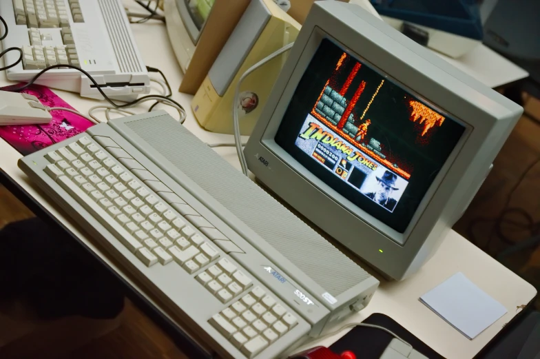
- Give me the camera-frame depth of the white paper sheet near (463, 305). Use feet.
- About 4.1 feet.
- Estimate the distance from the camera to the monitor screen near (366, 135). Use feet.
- About 3.9 feet.
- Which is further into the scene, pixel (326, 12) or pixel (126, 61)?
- Pixel (126, 61).
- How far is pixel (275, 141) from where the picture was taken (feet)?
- About 4.3 feet.
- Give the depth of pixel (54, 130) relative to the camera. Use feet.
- About 4.1 feet.
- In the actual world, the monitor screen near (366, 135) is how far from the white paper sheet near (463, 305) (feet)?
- About 1.0 feet.
